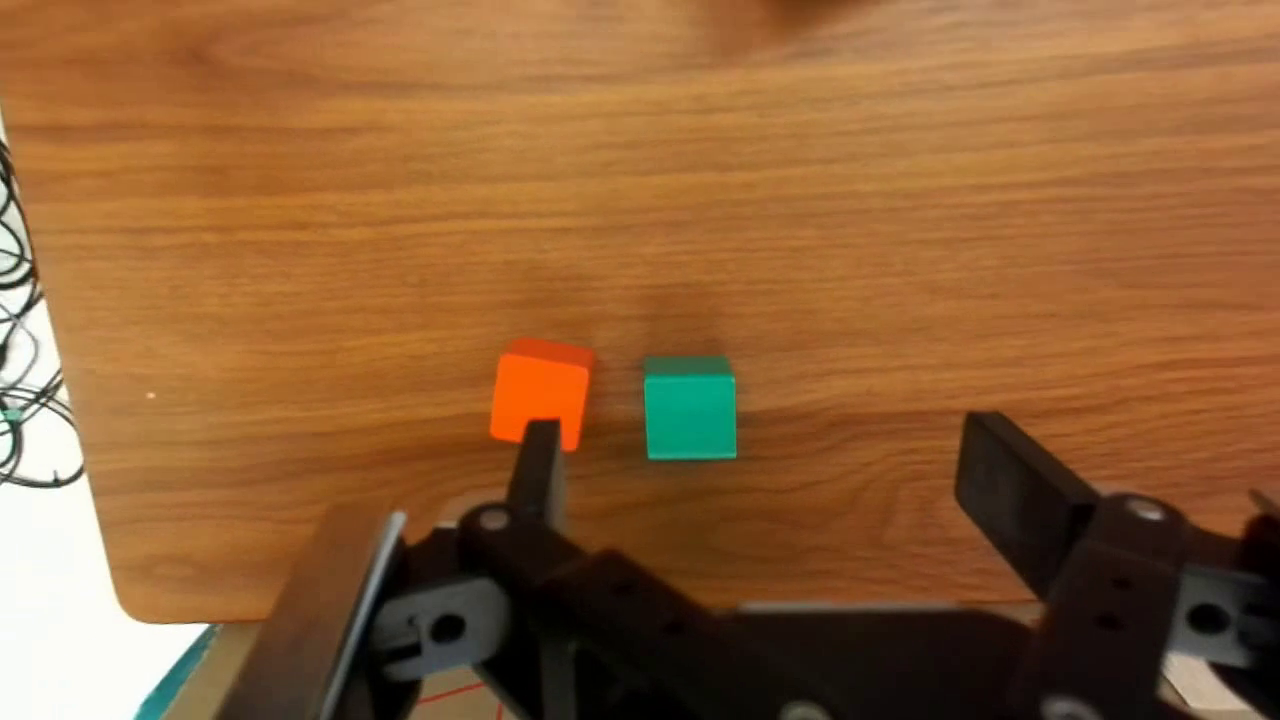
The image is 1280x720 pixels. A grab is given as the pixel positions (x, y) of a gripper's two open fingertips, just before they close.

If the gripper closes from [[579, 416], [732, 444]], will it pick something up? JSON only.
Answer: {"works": false, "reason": "blocked"}

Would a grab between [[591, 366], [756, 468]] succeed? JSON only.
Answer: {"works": false, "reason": "blocked"}

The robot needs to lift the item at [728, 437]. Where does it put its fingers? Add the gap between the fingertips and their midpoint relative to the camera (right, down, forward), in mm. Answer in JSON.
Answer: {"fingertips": [[617, 400], [761, 397]], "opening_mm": 52, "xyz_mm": [17, 13, 266]}

